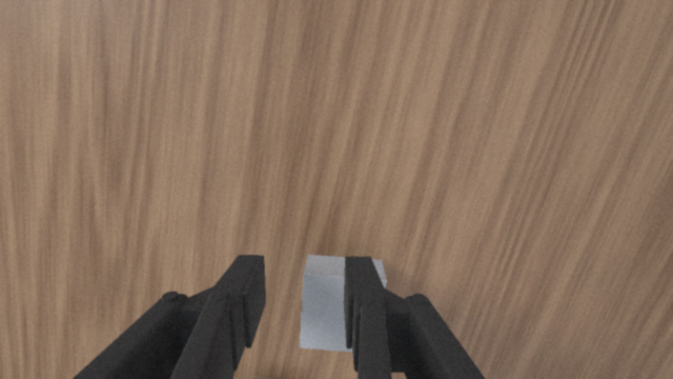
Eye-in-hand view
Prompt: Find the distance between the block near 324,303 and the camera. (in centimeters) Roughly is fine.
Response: Roughly 15 centimeters.

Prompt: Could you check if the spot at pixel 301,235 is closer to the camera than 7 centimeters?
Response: No

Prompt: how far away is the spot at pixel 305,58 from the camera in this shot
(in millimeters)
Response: Maybe 143 millimeters.

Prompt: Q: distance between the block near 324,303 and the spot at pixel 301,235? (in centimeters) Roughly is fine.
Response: That's roughly 4 centimeters.

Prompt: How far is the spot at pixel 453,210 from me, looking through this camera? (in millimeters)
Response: It's 159 millimeters away.

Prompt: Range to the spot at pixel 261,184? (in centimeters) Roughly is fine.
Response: It's about 16 centimeters away.

